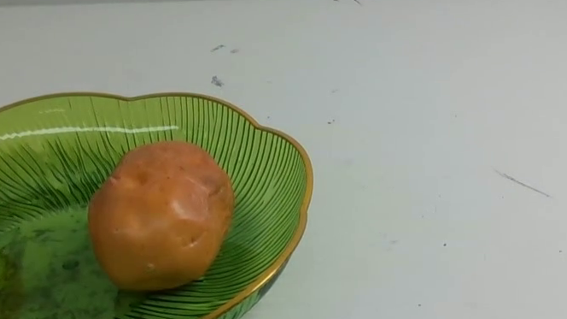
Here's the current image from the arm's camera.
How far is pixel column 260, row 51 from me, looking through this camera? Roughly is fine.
In this image, the depth of pixel column 260, row 51 is roughly 65 cm.
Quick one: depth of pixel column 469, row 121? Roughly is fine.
From where the picture was taken, pixel column 469, row 121 is about 52 cm away.
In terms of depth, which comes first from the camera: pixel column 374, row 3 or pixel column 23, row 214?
Depth-wise, of pixel column 374, row 3 and pixel column 23, row 214, the nearer is pixel column 23, row 214.
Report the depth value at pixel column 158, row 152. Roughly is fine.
Seen from the camera, pixel column 158, row 152 lies at a depth of 37 cm.
